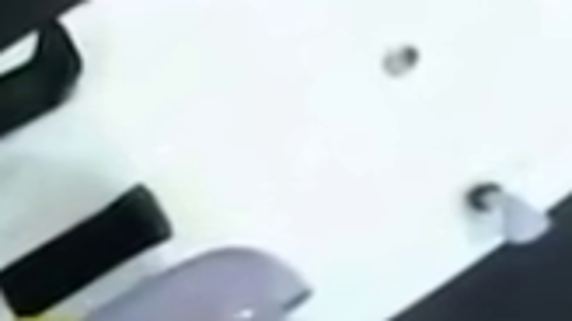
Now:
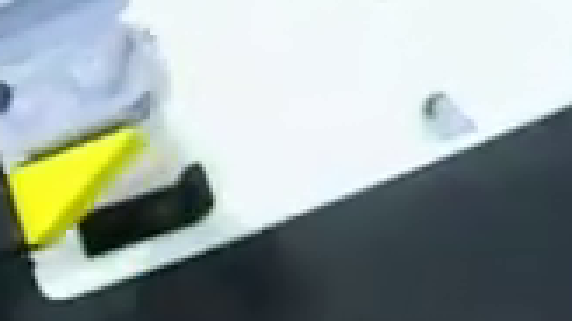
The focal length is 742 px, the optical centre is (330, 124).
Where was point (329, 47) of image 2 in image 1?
[352, 144]
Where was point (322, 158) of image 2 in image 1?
[368, 276]
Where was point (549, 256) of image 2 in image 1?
out of view
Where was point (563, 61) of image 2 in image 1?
out of view
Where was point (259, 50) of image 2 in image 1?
[269, 161]
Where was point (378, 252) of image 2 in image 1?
out of view
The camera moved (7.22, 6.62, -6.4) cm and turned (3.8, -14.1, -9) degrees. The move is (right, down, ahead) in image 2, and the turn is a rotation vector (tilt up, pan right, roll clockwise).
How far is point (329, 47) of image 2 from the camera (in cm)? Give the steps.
In image 1: (352, 144)
Lens distortion: small
Corrected for the turn = (352, 144) rotated by (-3.8, 14.1, 9) degrees = (532, 213)
Disparity in x = 532 - 329 = 203 px
Pixels from centre = 532 - 330 = 202 px
Depth = (focal length · move right - pixels from centre · move ahead) / disparity = (742 · 7.22 - 202 · (-6.4)) / 203 = (5357.24 - (-1292.8)) / 203 = 6650.04 / 203 = 32.8 cm
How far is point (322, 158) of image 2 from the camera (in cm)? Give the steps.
In image 1: (368, 276)
Lens distortion: small
Corrected for the turn = (368, 276) rotated by (-3.8, 14.1, 9) degrees = (528, 355)
Disparity in x = 528 - 322 = 206 px
Pixels from centre = 528 - 330 = 198 px
Depth = (focal length · move right - pixels from centre · move ahead) / disparity = (742 · 7.22 - 198 · (-6.4)) / 206 = (5357.24 - (-1267.2)) / 206 = 6624.44 / 206 = 32.2 cm
